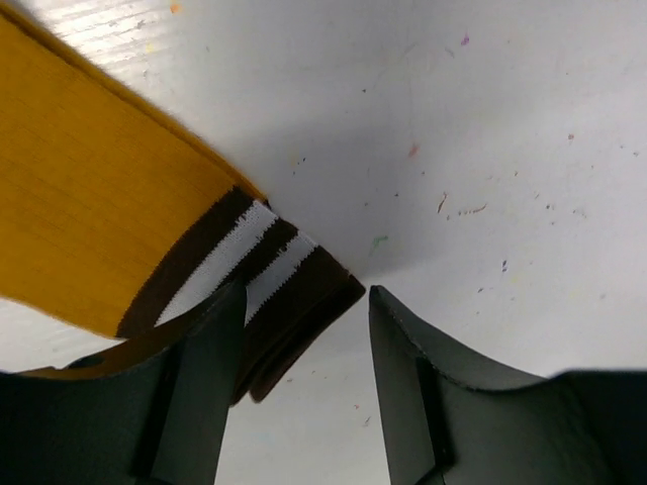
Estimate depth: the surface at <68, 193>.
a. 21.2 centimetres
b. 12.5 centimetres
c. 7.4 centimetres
b.

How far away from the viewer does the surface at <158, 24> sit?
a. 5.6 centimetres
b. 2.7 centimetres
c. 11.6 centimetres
c.

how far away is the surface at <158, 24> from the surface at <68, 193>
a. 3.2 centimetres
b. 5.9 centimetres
b.

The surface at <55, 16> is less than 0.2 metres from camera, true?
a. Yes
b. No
a.

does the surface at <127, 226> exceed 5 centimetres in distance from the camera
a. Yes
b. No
a.

